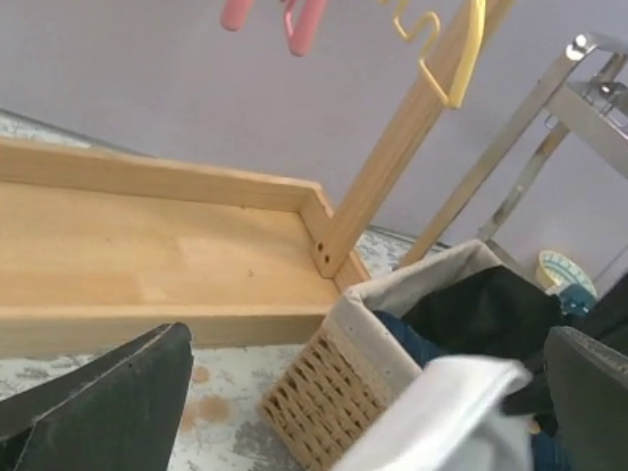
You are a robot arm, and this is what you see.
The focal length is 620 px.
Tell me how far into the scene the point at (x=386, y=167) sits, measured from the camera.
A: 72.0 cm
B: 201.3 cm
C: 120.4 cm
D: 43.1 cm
A: 72.0 cm
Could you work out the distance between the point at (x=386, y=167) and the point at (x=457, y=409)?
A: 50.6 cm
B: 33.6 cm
A: 50.6 cm
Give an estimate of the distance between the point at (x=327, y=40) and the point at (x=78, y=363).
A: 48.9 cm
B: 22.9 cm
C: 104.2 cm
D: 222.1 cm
A: 48.9 cm
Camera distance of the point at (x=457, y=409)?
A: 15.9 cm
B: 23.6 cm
B: 23.6 cm
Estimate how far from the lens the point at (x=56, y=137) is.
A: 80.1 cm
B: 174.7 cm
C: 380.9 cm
A: 80.1 cm
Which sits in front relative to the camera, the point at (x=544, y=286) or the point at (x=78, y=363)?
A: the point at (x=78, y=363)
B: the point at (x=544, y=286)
A: the point at (x=78, y=363)
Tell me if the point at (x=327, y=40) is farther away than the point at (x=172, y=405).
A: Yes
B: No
A: Yes
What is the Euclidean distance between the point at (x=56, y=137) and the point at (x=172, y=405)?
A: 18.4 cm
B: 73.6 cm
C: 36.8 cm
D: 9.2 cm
B: 73.6 cm
